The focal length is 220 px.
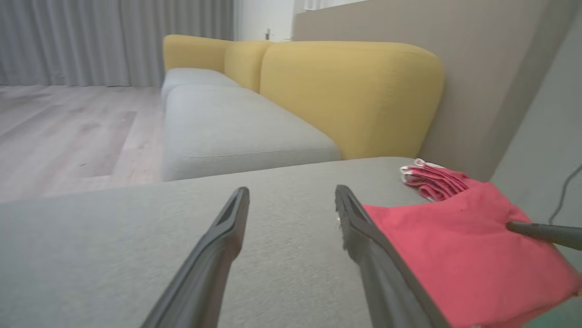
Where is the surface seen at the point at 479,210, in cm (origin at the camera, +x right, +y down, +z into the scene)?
(24.0, 4.6, 27.4)

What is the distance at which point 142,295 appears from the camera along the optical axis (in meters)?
0.199

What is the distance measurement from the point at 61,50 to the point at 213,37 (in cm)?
189.8

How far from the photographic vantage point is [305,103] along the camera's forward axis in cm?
106.4

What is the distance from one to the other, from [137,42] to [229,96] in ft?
9.214

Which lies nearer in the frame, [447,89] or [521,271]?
[521,271]

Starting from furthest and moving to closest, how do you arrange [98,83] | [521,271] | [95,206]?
[98,83] > [95,206] > [521,271]

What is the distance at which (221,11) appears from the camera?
3.126m

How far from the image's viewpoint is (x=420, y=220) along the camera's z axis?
27.2 cm

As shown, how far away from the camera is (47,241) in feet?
0.790

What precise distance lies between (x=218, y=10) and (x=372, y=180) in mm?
3737

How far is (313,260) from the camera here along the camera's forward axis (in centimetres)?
25.6

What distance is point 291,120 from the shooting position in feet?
2.902

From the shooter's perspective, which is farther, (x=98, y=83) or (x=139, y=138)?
(x=98, y=83)

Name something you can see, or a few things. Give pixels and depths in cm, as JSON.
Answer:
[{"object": "yellow backrest", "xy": [350, 90], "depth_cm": 78.8}, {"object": "garment", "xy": [459, 250], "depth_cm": 23.7}]

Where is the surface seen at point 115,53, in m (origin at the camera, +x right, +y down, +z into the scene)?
(-2.316, -1.584, 2.822)

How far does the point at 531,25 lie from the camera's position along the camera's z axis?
547mm

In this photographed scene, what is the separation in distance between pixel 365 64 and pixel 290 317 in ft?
2.524
